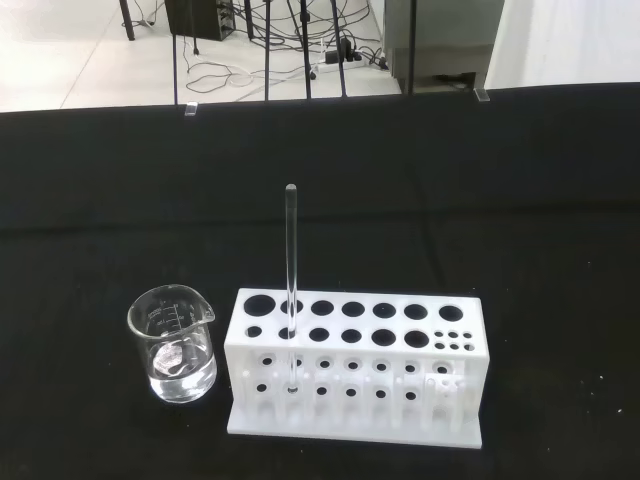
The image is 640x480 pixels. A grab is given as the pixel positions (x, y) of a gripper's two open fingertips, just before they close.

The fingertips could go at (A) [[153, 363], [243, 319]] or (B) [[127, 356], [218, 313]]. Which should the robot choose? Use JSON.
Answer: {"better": "B", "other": "blocked"}

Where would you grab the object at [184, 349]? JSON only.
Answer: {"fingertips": [[125, 345], [222, 316]]}

